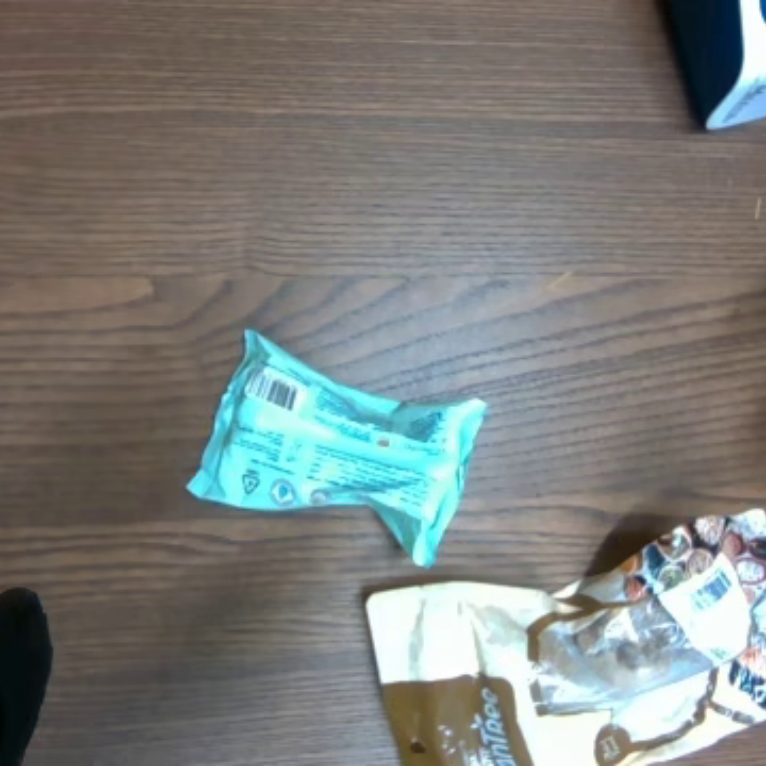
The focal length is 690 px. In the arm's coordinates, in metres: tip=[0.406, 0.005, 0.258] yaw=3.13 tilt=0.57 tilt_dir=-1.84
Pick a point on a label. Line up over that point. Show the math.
Label: pixel (705, 603)
Spot straight below the gripper: (320, 503)
Gap right in the picture ≈ 0.202 m
Gap up in the picture ≈ -0.054 m
Picture right, in the arm's axes = (cos(yaw), sin(yaw)) = (cos(3.13), sin(3.13)) = (-1.000, 0.012)
Picture up, in the arm's axes = (-sin(yaw), cos(yaw)) = (-0.012, -1.000)
Move = gap right × picture right + gap up × picture up = 0.202 × (-1.000, 0.012) + (-0.054) × (-0.012, -1.000) = (-0.201, 0.056) m
Goal = tip + move = (0.406, 0.005) + (-0.201, 0.056) = (0.205, 0.061) m
Distance to move = √((-0.201)² + 0.056²) = 0.209 m
Lined up before the move (within 0.02 m)? 0.209 ≥ 0.02, so no
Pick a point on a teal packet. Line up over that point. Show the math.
Teal packet: pixel (318, 443)
Spot straight below the gripper: (320, 503)
Gap right in the picture ≈ -0.002 m
Gap up in the picture ≈ 0.028 m
Picture right, in the arm's axes = (cos(yaw), sin(yaw)) = (cos(3.13), sin(3.13)) = (-1.000, 0.012)
Picture up, in the arm's axes = (-sin(yaw), cos(yaw)) = (-0.012, -1.000)
Move = gap right × picture right + gap up × picture up = -0.002 × (-1.000, 0.012) + 0.028 × (-0.012, -1.000) = (0.002, -0.028) m
Goal = tip + move = (0.406, 0.005) + (0.002, -0.028) = (0.408, -0.023) m
Distance to move = √(0.002² + (-0.028)²) = 0.028 m
Lined up before the move (within 0.02 m)? 0.028 ≥ 0.02, so no
